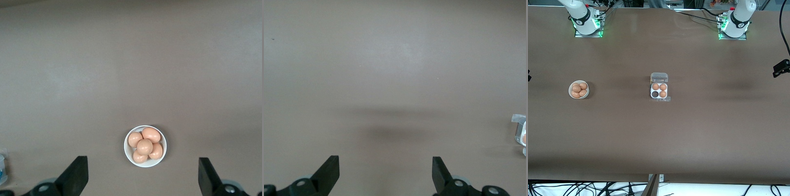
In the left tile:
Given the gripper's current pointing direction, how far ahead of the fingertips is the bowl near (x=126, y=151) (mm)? 351 mm
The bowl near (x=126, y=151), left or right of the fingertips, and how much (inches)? 2.9 in to the left
